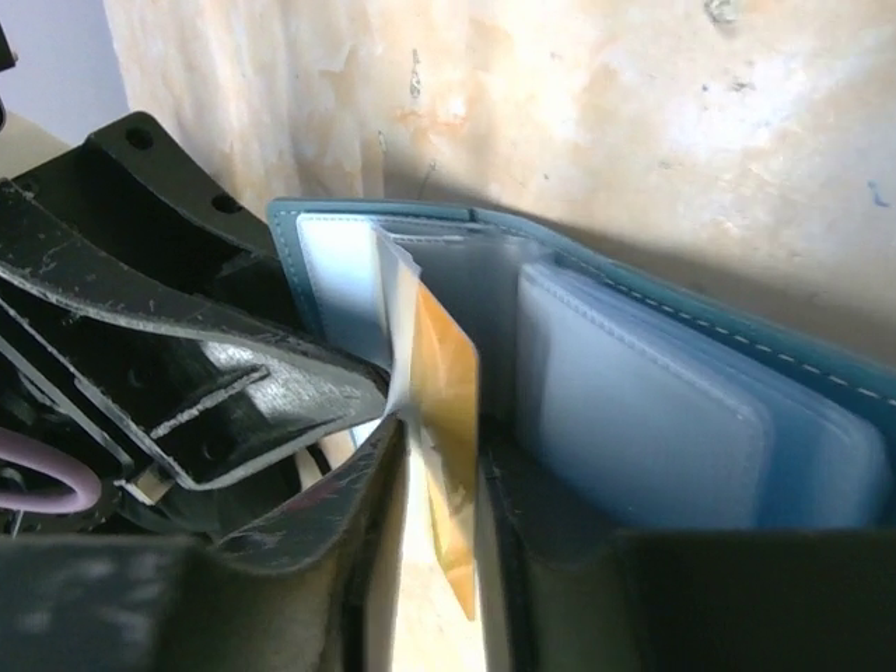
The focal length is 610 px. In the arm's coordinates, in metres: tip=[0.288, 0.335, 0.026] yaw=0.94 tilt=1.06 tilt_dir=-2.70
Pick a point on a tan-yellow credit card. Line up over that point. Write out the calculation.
Tan-yellow credit card: pixel (445, 399)
Going straight down, the gripper lands at: (442, 423)
Gap right in the picture: about 0.019 m
Gap up in the picture: about 0.020 m
Picture right, in the arm's axes = (cos(yaw), sin(yaw)) = (cos(0.94), sin(0.94)) = (0.590, 0.808)
Picture up, in the arm's axes = (-sin(yaw), cos(yaw)) = (-0.808, 0.590)
Move = gap right * picture right + gap up * picture up = 0.019 * (0.590, 0.808) + 0.020 * (-0.808, 0.590) = (-0.005, 0.027) m
Target = tip + move = (0.288, 0.335) + (-0.005, 0.027) = (0.283, 0.362) m
Length of the move = sqrt((-0.005)^2 + 0.027^2) = 0.027 m
Lined up before the move (within 0.02 m)? 0.027 >= 0.02, so no
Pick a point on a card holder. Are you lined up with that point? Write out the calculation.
Card holder: pixel (732, 420)
Going straight down, the gripper lands at: (442, 423)
Gap right in the picture: about 0.076 m
Gap up in the picture: about 0.044 m
Picture right, in the arm's axes = (cos(yaw), sin(yaw)) = (cos(0.94), sin(0.94)) = (0.590, 0.808)
Picture up, in the arm's axes = (-sin(yaw), cos(yaw)) = (-0.808, 0.590)
Move = gap right * picture right + gap up * picture up = 0.076 * (0.590, 0.808) + 0.044 * (-0.808, 0.590) = (0.009, 0.087) m
Target = tip + move = (0.288, 0.335) + (0.009, 0.087) = (0.297, 0.422) m
Length of the move = sqrt(0.009^2 + 0.087^2) = 0.087 m
Lined up (within 0.02 m)? 0.087 >= 0.02, so no
